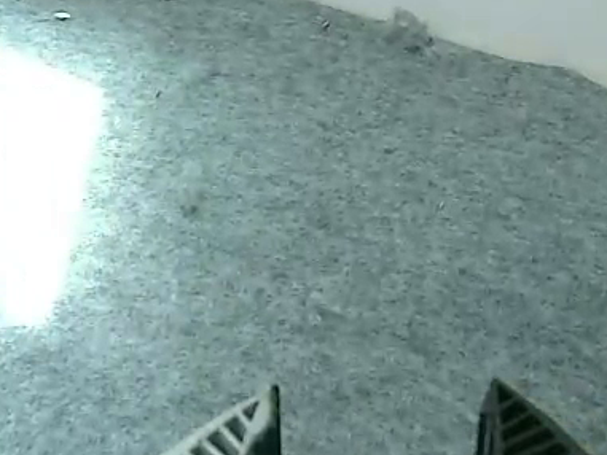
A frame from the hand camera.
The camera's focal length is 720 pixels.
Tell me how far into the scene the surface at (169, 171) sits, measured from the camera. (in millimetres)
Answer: 342 mm.
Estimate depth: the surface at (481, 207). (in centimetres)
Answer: About 32.8 cm from the camera.
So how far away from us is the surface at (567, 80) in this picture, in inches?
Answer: Depth: 16.5 in.
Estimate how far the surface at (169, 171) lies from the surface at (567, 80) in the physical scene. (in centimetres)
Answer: My estimate is 23.8 cm.
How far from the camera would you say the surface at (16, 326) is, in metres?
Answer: It's 0.268 m away.
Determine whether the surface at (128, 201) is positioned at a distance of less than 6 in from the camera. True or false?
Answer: false
